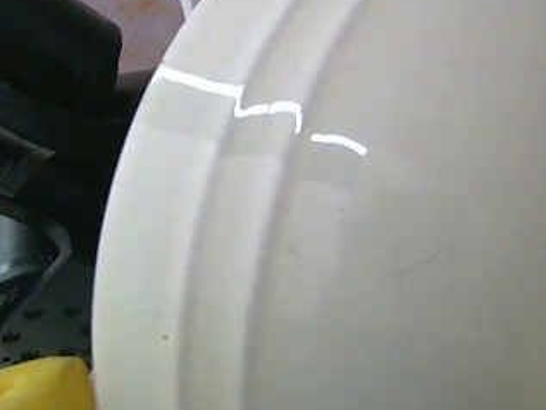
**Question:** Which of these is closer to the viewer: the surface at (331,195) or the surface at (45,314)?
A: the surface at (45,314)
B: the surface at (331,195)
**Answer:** B

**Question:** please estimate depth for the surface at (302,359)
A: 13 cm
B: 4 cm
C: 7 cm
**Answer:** C

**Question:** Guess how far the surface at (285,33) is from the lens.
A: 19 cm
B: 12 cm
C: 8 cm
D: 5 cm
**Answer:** C

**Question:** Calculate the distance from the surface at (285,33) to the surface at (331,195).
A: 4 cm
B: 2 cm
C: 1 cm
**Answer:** B

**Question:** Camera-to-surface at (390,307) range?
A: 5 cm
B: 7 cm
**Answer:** B

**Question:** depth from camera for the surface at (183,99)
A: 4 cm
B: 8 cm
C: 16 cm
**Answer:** B

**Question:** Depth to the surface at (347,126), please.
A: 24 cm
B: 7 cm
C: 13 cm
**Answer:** B

